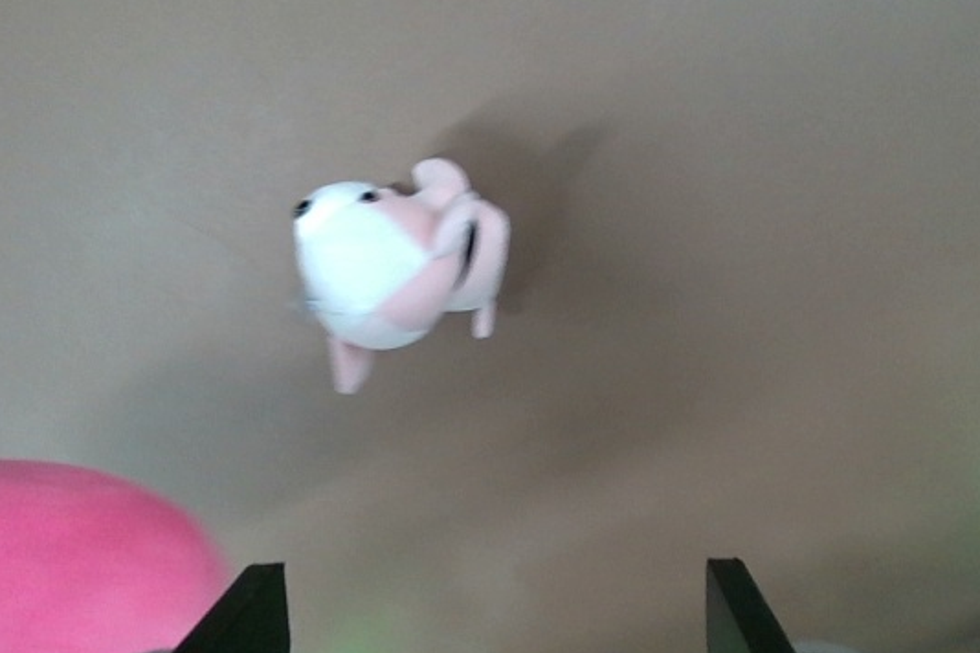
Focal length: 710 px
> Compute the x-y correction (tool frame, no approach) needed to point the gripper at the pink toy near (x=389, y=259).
83 mm left, then 60 mm up
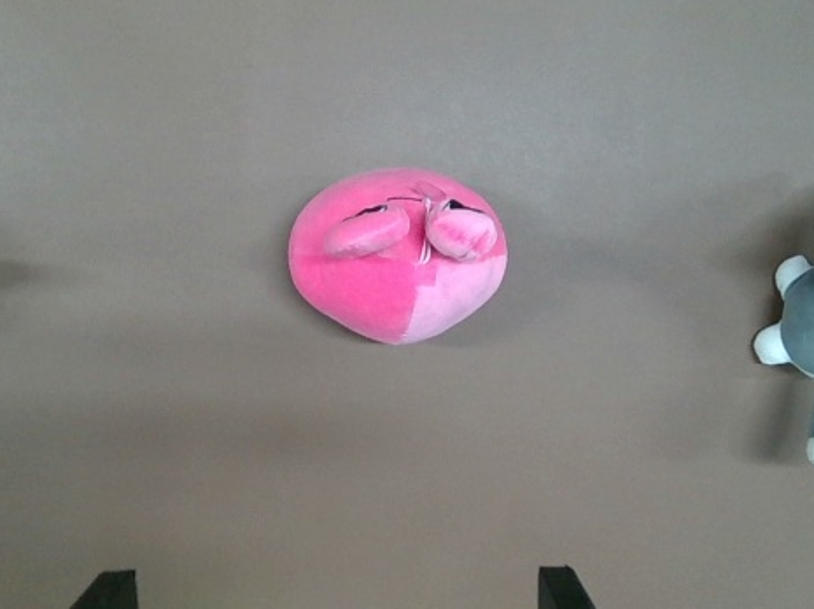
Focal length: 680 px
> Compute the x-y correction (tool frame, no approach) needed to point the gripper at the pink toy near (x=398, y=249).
25 mm right, then 81 mm up
